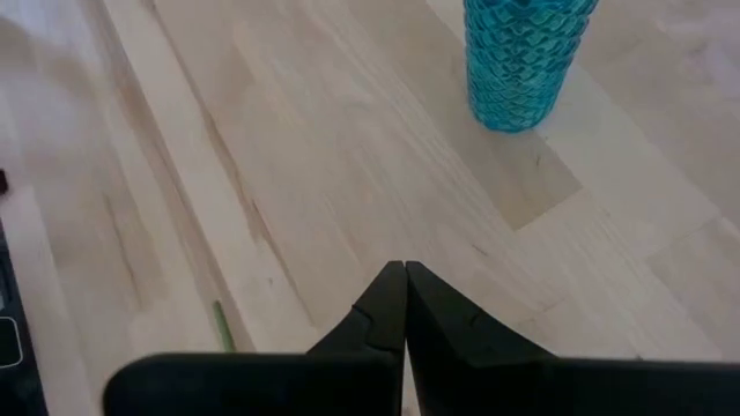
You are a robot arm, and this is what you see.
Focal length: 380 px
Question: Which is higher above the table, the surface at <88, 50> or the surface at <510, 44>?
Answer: surface at <510, 44>

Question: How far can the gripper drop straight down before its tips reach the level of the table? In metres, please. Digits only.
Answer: 0.132

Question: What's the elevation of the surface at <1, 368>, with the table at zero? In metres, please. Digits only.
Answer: 0.023

